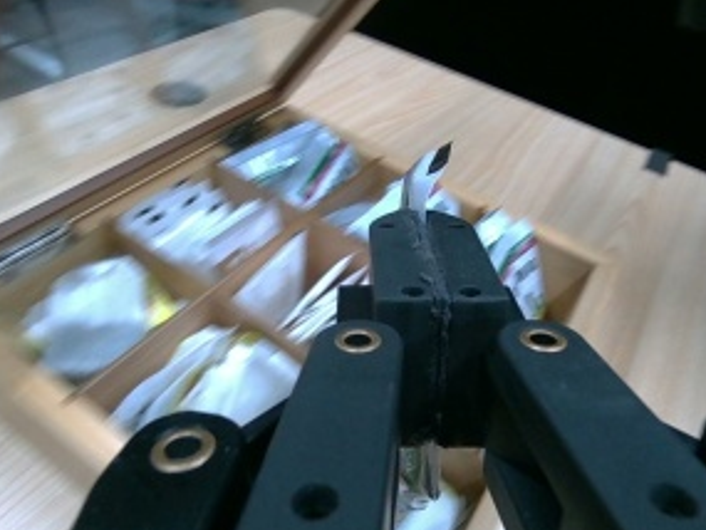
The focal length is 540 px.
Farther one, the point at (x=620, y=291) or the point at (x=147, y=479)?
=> The farther one is the point at (x=620, y=291).
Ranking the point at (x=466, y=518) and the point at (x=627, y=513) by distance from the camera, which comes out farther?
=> Looks like the point at (x=466, y=518).
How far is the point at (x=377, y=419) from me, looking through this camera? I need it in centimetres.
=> Approximately 6.2 cm.
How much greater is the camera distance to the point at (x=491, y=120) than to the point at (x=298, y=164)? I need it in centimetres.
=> That's about 23.0 cm.
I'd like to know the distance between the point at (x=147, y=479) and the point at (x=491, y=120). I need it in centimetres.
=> The distance is about 53.2 cm.
